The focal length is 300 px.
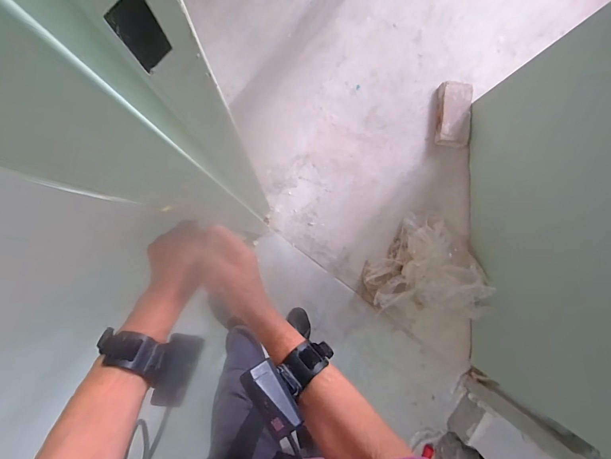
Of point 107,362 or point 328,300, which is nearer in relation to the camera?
point 107,362

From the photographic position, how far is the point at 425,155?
117.9cm

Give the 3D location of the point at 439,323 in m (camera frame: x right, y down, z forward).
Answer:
(0.504, 0.351, 1.129)

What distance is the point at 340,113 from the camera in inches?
46.71

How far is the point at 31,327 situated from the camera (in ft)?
1.219

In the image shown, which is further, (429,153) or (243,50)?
(429,153)

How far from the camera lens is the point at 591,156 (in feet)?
1.960

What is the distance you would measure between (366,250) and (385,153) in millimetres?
378

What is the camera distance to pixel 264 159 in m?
1.082

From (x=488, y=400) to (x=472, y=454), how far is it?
0.575 feet

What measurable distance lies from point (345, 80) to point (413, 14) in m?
0.383

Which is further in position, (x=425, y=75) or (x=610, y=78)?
(x=425, y=75)

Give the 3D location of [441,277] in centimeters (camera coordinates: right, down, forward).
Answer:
(45.7, 16.3, 101.0)

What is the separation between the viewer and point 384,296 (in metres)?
1.000

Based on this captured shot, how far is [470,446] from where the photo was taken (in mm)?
1004

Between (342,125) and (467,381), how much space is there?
1080 millimetres

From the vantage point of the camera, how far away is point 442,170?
1.202 m

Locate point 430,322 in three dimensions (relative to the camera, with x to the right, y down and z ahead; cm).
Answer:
(46.6, 34.7, 111.9)

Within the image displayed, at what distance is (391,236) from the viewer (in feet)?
3.724

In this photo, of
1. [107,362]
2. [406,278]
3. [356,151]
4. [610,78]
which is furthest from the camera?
[356,151]

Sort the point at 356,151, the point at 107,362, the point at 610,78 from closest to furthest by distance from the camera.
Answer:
1. the point at 107,362
2. the point at 610,78
3. the point at 356,151

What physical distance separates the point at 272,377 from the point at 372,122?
1066 mm

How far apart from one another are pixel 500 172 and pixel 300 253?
0.707 meters
